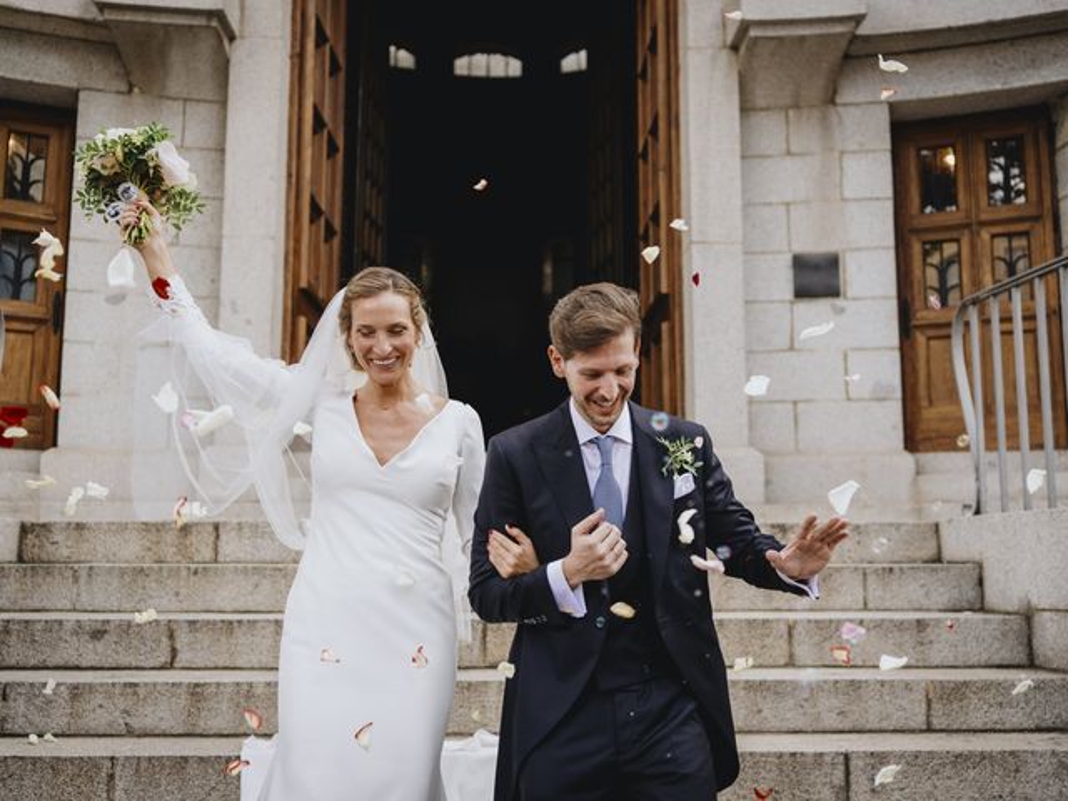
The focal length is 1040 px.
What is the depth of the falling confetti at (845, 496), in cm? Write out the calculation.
Edge pixels: (853, 480), (836, 514)
Actual size ~ 12.5 cm
Apparent size = sqrt((853 - 836)**2 + (514 - 480)**2) = 38 px
Depth = focal length * actual size / apparent size = 1040 * 12.5 / 38 = 342.1 cm
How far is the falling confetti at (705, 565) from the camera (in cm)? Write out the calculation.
Edge pixels: (691, 564), (724, 564)
Actual size ~ 7.5 cm
Apparent size = 724 - 691 = 33 px
Depth = focal length * actual size / apparent size = 1040 * 7.5 / 33 = 236.4 cm
